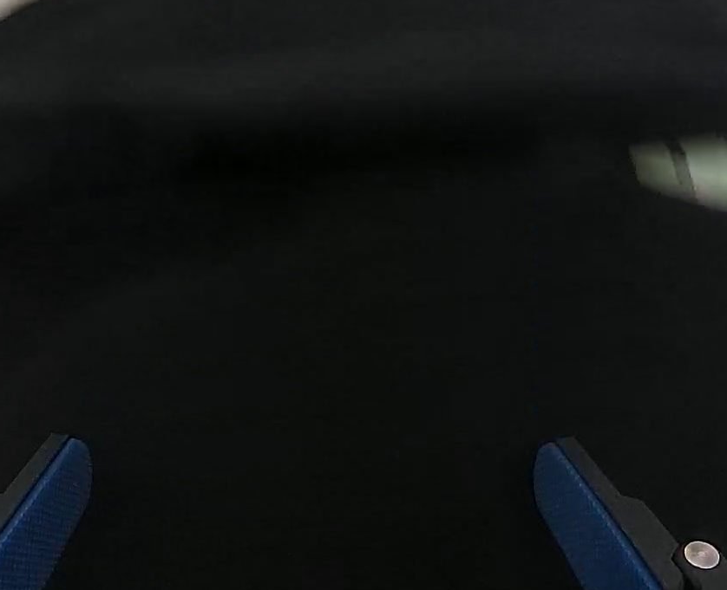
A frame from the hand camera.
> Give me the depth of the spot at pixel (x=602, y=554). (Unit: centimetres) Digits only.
7.9
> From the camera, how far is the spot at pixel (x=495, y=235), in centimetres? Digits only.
13.6
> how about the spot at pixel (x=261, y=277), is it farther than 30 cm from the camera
Nope.
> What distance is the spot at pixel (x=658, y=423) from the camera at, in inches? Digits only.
4.6
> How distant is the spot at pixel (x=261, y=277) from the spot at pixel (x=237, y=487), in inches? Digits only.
2.1
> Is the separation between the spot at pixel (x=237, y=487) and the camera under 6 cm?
Nope.
